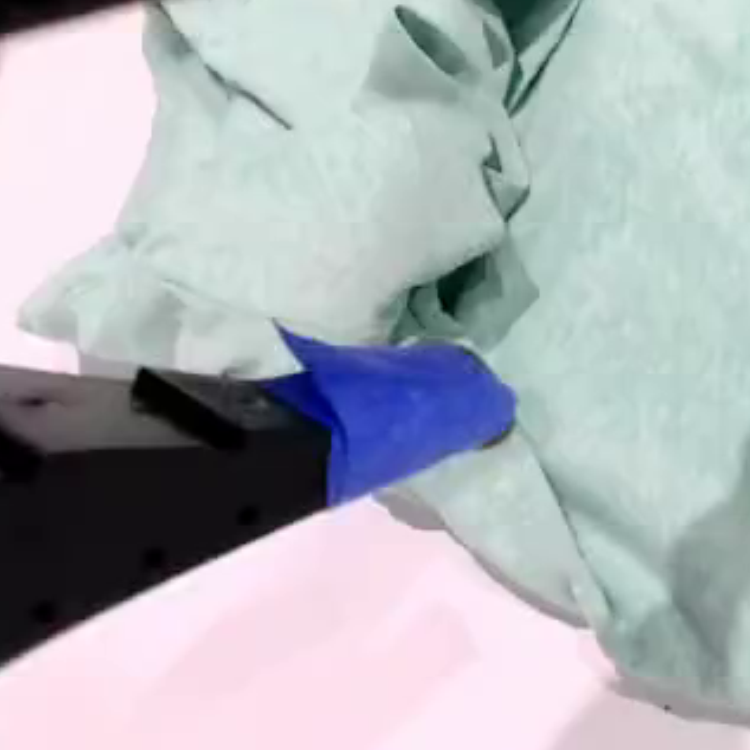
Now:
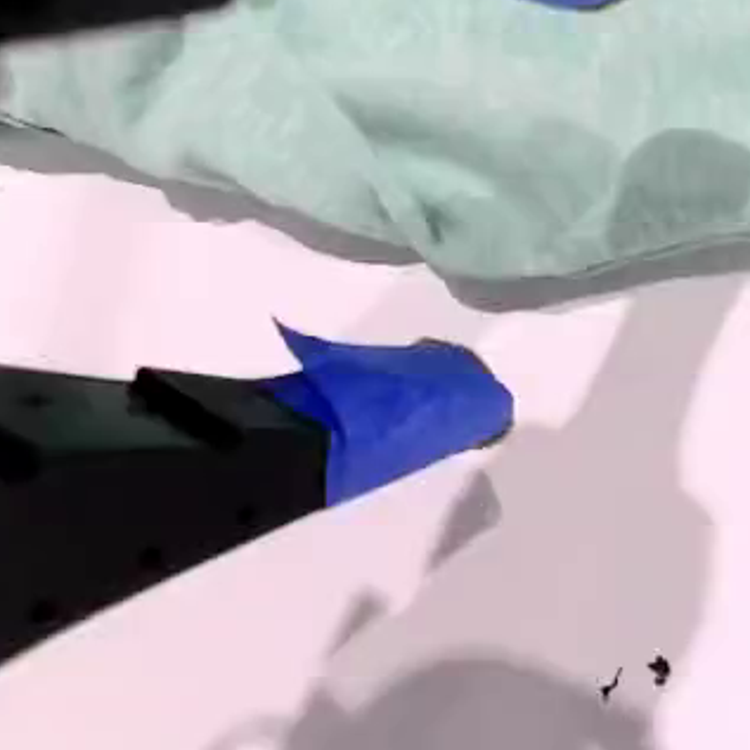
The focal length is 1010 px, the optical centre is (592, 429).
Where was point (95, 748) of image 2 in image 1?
out of view
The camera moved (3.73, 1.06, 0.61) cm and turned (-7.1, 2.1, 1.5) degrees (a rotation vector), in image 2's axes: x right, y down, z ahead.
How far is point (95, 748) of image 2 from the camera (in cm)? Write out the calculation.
In image 1: out of view, so can't triangulate
Depth by eye ≈ 17.0 cm
